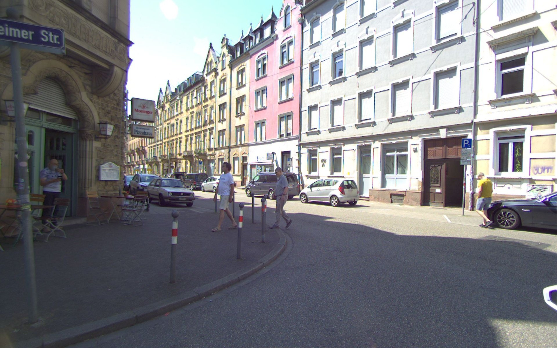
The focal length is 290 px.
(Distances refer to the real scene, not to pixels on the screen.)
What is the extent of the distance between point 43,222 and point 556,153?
714 inches

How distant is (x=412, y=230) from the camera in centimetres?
805

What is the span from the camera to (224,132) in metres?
36.9

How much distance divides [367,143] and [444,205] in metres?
6.37

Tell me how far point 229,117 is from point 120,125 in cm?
2657

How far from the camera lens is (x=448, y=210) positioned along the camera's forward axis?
44.6 ft

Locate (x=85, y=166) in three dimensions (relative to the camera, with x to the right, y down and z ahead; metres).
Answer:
(-5.73, -0.28, 8.37)

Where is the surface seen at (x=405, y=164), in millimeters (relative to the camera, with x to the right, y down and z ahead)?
(7653, -664, 17578)

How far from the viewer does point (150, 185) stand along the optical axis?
1573 cm

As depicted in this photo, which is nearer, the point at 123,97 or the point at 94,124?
the point at 94,124

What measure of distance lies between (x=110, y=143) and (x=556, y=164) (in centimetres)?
1750

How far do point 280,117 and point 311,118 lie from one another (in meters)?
4.28

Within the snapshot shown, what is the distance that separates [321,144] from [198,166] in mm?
20263

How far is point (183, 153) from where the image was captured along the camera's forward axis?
46.6 metres

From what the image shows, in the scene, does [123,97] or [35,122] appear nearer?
[35,122]

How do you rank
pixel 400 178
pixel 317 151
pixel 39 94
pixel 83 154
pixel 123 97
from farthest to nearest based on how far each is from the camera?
pixel 317 151 > pixel 400 178 > pixel 123 97 > pixel 83 154 > pixel 39 94

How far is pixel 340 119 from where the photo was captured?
21556 millimetres

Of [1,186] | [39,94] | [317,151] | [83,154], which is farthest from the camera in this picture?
[317,151]

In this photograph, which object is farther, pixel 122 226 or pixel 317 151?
pixel 317 151

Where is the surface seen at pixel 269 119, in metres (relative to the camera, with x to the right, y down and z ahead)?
(-1.09, -5.49, 29.01)

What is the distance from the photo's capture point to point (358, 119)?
805 inches

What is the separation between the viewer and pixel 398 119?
17844 mm

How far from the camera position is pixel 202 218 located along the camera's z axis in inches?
377
